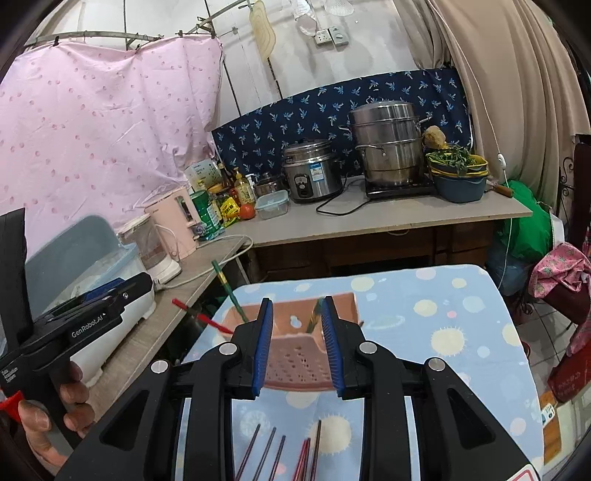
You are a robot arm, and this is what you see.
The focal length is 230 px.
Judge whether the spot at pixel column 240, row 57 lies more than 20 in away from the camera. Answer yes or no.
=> yes
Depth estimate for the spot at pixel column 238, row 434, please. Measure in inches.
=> 10 in
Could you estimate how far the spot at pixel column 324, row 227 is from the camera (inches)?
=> 30 in
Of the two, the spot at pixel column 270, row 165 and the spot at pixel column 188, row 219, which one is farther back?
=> the spot at pixel column 270, row 165
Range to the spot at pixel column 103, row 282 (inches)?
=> 14 in
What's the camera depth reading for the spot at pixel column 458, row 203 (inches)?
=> 25 in
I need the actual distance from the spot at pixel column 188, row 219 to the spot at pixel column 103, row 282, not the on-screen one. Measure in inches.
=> 19 in
